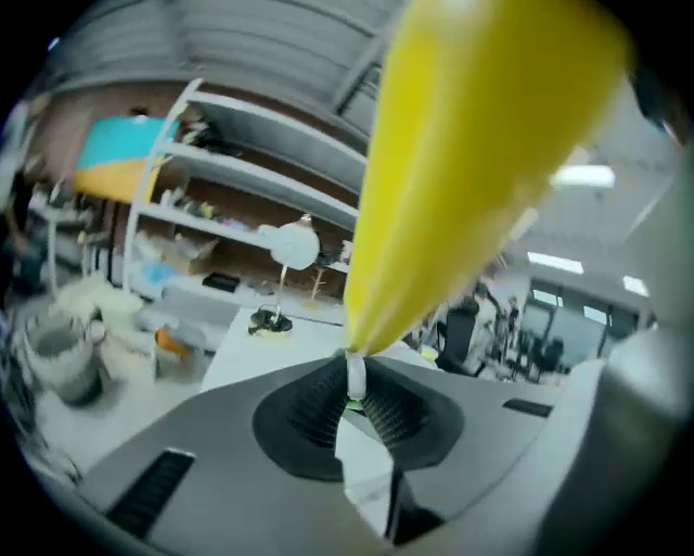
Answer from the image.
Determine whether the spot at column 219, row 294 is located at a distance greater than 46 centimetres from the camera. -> yes
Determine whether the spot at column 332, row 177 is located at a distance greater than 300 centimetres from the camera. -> no
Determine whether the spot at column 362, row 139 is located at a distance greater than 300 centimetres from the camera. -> no
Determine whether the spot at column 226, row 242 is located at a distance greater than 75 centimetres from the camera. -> yes
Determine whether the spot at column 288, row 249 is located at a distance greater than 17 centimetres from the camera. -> yes
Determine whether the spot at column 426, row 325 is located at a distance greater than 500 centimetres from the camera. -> no
